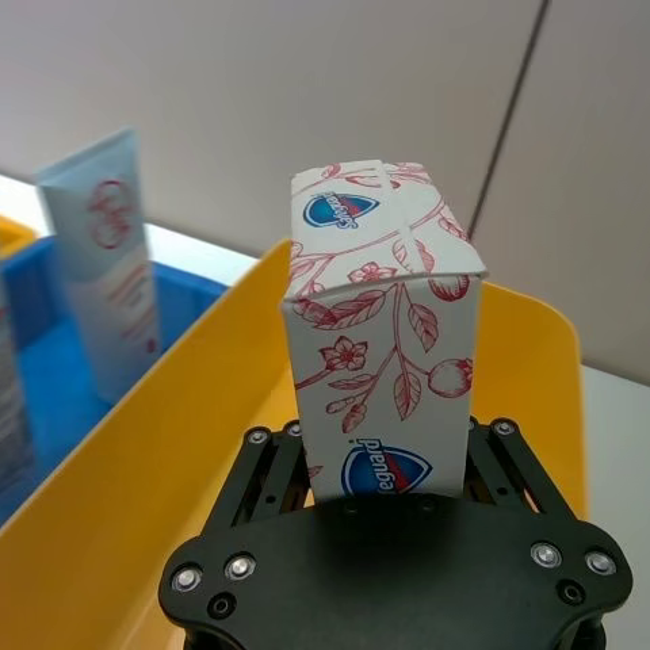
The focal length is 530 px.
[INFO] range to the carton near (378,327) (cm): 10
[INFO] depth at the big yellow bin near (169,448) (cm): 26
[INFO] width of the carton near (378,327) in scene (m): 0.04
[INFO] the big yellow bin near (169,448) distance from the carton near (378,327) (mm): 199
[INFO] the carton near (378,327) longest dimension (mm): 84
